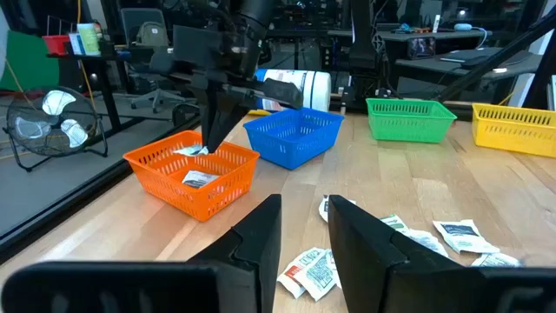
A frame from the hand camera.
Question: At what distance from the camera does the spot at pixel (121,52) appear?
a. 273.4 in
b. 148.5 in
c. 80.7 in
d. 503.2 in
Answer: c

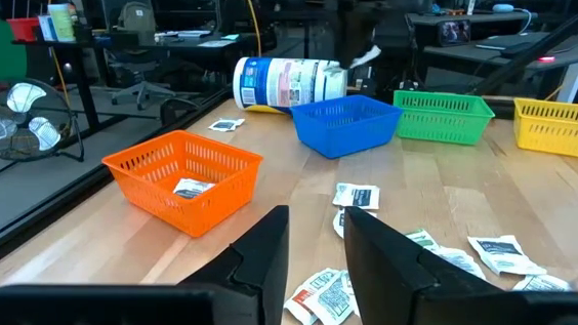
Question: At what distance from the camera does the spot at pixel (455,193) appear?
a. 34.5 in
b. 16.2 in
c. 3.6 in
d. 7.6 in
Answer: b

